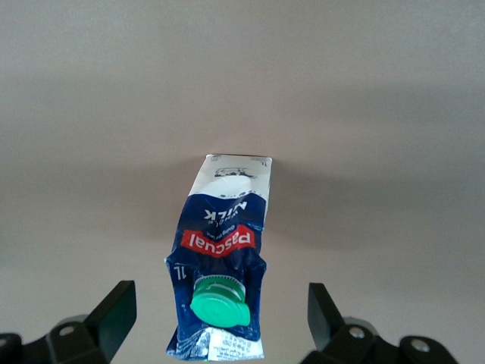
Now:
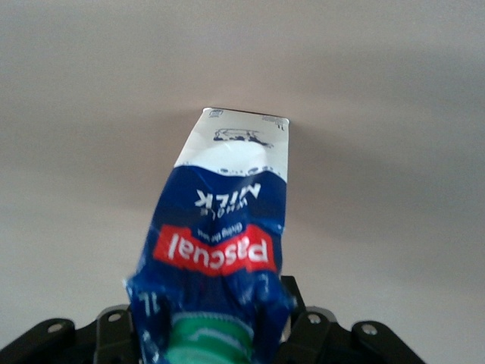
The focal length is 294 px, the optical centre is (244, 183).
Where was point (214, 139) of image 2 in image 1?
[215, 175]
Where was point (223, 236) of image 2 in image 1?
[223, 234]
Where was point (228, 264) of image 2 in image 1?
[226, 249]
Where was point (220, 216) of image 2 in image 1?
[221, 224]
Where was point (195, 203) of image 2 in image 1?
[204, 217]
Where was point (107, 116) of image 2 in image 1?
[133, 166]
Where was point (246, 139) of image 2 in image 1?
[237, 174]
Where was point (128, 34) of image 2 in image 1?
[149, 107]
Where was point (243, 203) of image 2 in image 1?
[235, 213]
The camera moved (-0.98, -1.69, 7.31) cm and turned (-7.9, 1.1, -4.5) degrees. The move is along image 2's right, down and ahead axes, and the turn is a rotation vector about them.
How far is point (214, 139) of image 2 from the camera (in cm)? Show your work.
In image 1: (215, 175)
Lens distortion: small
With the camera's turn undone = (215, 175) rotated by (7.9, -1.1, 4.5) degrees = (211, 131)
Shift in y = 131 - 139 = -8 px, too small to triangulate
Depth ≈ 18.5 cm
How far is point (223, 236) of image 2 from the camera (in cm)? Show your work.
In image 1: (223, 234)
Lens distortion: small
With the camera's turn undone = (223, 234) rotated by (7.9, -1.1, 4.5) degrees = (215, 191)
Shift in y = 191 - 236 = -45 px
Pixels from centre = 191 - 183 = 8 px
Depth = (focal length * move down - pixels from centre * move ahead) / shift = (294 * (-1.69) - 8 * 7.31) / (-45) = (-496.86 - 58.48) / (-45) = -555.34 / (-45) = 12.3 cm
